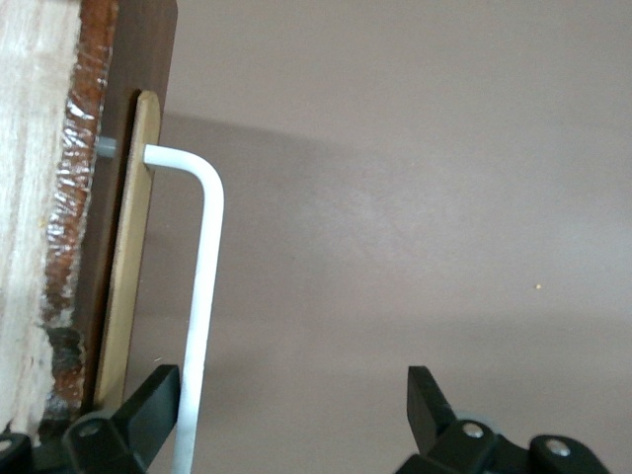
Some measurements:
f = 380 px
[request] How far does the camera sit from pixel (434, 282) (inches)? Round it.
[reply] 13 in
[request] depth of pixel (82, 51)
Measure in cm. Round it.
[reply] 11 cm
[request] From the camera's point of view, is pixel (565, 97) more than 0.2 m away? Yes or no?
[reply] Yes
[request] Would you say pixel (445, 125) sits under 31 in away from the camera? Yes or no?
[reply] Yes
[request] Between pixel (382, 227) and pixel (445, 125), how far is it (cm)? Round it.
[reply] 11 cm
